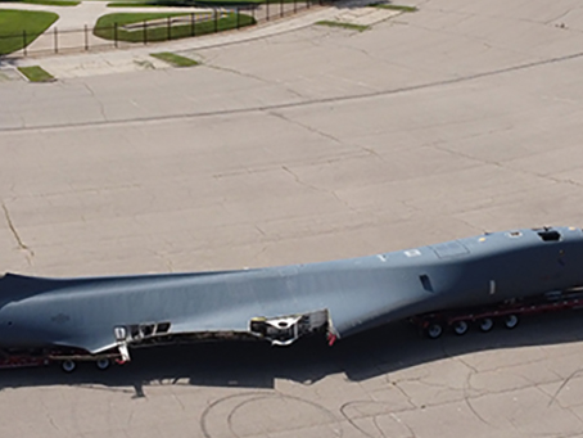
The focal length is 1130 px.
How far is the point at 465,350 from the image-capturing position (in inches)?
1363

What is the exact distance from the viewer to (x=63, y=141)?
5584 centimetres

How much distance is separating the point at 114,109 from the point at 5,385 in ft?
101

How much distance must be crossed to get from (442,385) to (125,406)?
8959 millimetres

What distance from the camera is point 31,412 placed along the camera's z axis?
31.0 m

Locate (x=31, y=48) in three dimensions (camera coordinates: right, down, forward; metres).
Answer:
(-17.31, -11.40, 76.15)

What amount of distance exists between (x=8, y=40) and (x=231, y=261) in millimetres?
42204

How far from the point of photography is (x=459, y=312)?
35508 millimetres

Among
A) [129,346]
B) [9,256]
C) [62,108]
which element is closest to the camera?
[129,346]

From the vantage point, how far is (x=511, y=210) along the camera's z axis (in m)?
46.3

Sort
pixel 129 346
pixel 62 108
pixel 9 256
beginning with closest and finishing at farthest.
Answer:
1. pixel 129 346
2. pixel 9 256
3. pixel 62 108

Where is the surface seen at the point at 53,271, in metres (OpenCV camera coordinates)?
(-8.43, 1.86, 40.65)

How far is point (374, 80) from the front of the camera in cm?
6764

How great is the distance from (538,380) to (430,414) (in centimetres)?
389

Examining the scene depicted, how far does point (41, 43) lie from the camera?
77.4 meters

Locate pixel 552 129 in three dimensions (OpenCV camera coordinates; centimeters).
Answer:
(1360, -468, 5796)

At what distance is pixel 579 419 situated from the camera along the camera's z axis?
3062cm

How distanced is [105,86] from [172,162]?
49.4 ft

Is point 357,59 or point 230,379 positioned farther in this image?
point 357,59

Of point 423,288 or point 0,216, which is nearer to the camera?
point 423,288

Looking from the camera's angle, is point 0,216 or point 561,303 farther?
point 0,216

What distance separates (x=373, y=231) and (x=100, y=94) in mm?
25822

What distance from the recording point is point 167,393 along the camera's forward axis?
105 ft
